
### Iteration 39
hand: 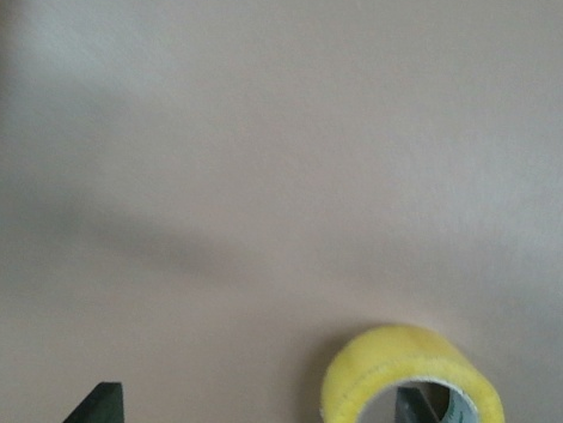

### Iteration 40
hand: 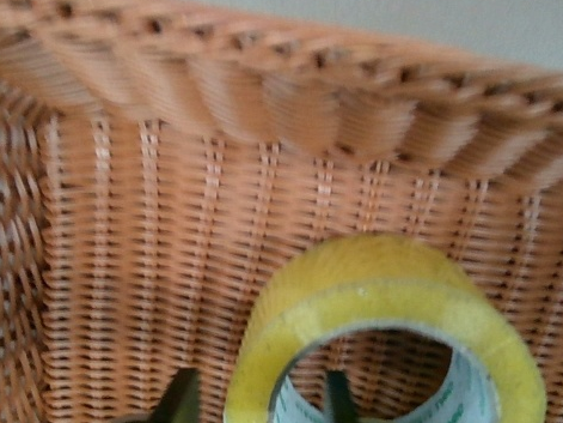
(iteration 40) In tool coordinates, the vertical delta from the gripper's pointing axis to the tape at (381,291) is 4.5 centimetres up.
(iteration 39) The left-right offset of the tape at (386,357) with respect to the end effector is 6.8 centimetres right.
